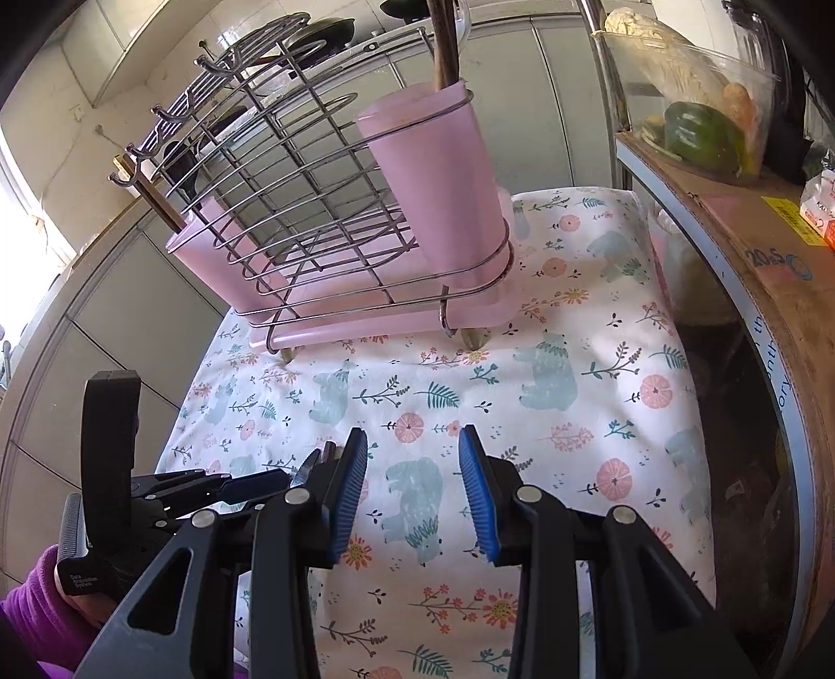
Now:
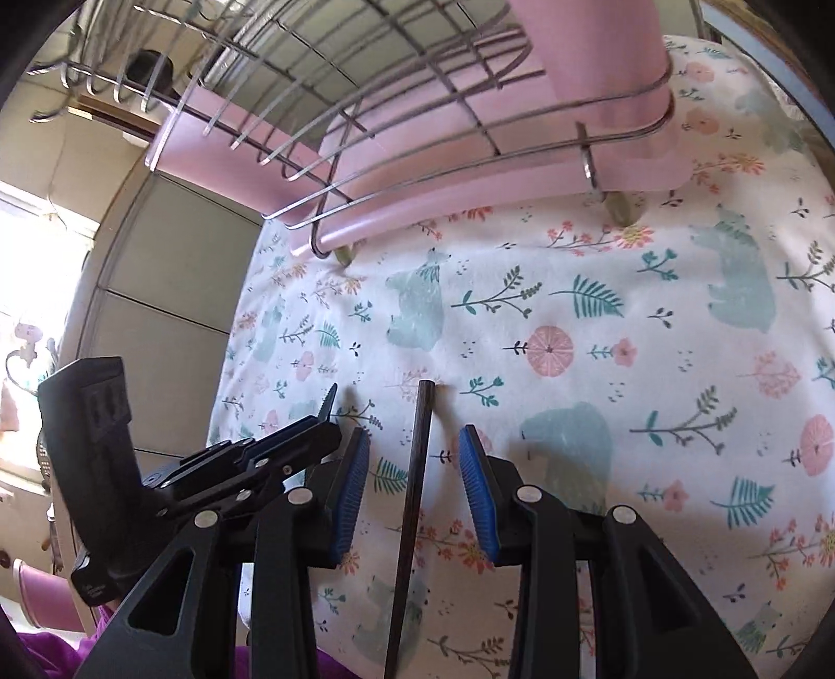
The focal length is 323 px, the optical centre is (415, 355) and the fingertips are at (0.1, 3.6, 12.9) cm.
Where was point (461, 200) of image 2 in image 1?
[368, 330]
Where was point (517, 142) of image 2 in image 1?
[403, 296]
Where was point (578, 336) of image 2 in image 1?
[427, 419]
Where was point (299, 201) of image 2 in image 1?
[264, 309]
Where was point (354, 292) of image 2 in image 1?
[290, 382]
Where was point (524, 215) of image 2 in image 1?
[407, 342]
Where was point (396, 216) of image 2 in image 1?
[327, 334]
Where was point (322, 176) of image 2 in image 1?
[282, 296]
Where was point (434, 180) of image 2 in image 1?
[353, 314]
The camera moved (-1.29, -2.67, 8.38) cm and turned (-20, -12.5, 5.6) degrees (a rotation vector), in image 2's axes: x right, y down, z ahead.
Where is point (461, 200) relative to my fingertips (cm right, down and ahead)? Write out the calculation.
In image 1: (368, 330)
Lens distortion: too large to triangulate
Depth by eye ≈ 13.9 cm
Right of the camera ≈ 2.2 cm
Down from the camera ≈ -7.3 cm
From the fingertips = (right, down, depth) - fingertips = (2.2, -7.3, 13.9) - (0.1, 3.6, 12.9) = (2.1, -10.9, 1.0) cm
Would the fingertips close on that exact spot? no
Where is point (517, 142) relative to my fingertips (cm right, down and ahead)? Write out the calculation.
In image 1: (403, 296)
Lens distortion: too large to triangulate
Depth by eye ≈ 11.3 cm
Right of the camera ≈ 4.5 cm
Down from the camera ≈ -9.3 cm
From the fingertips = (right, down, depth) - fingertips = (4.5, -9.3, 11.3) - (0.1, 3.6, 12.9) = (4.4, -12.9, -1.6) cm
Would the fingertips close on that exact spot? no
